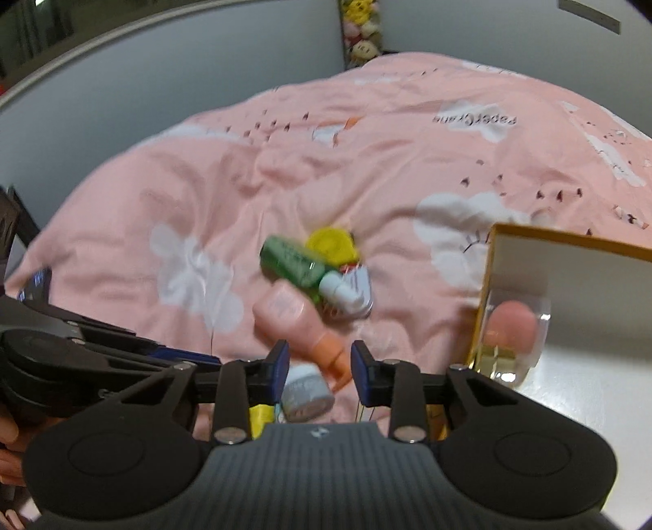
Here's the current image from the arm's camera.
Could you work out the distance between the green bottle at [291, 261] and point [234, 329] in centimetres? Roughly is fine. 8
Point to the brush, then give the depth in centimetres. Not in the image.
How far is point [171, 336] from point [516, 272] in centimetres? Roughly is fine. 30
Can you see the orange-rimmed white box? Yep.
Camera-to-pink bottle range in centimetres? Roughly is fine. 25
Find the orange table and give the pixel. Not in the image.
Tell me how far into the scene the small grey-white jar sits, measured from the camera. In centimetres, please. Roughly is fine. 22
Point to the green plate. Not in the image.
